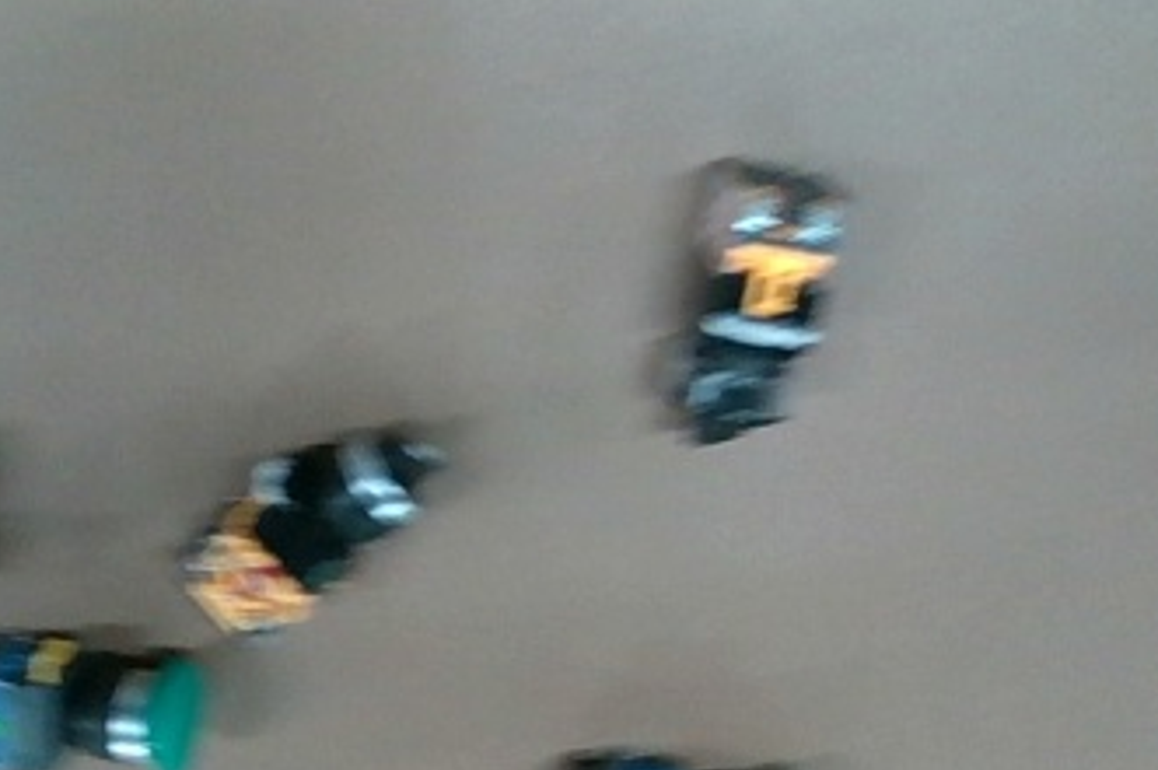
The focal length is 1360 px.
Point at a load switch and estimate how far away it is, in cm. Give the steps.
Location: (12, 708)
Endpoints: (61, 755), (64, 633)
Size in the image = √((64 - 61)² + (755 - 633)²) = 122 px
Physical size ≈ 3.7 cm
Depth = focal length × physical size / size in the image = 1360 × 3.7 / 122 = 41.2 cm
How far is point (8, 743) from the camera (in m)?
0.405
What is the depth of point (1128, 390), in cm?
40.5
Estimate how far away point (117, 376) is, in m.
0.391
